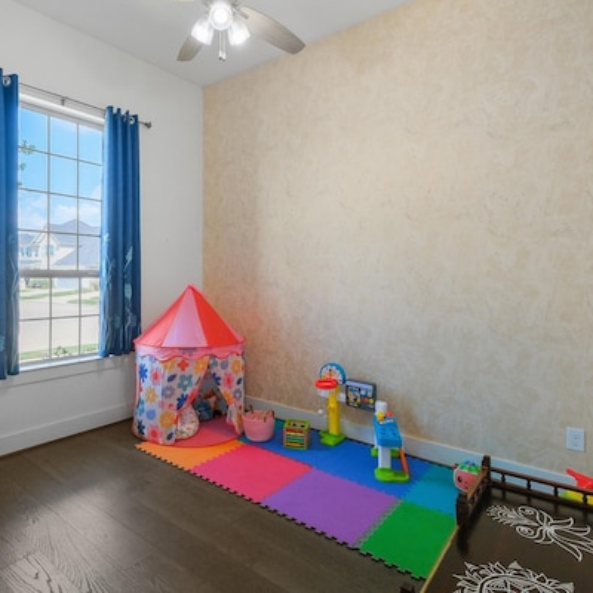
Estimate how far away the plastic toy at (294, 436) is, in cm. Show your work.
Opposite edges: (296, 419), (296, 449)
Physical span ≈ 20.1 cm
Span in pixels = 449 - 419 = 30 px
Focal length ≈ 410 px
Distance = focal length · physical span / span in pixels = 410 · 20.1 / 30 = 274.7 cm
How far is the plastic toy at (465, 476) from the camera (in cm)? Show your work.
Opposite edges: (466, 461), (466, 492)
Physical span ≈ 16.7 cm
Span in pixels = 492 - 461 = 31 px
Distance = focal length · physical span / span in pixels = 410 · 16.7 / 31 = 220.9 cm
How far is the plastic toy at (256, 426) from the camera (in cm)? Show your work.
Opposite edges: (258, 409), (258, 442)
Physical span ≈ 23.7 cm
Span in pixels = 442 - 409 = 33 px
Distance = focal length · physical span / span in pixels = 410 · 23.7 / 33 = 294.5 cm
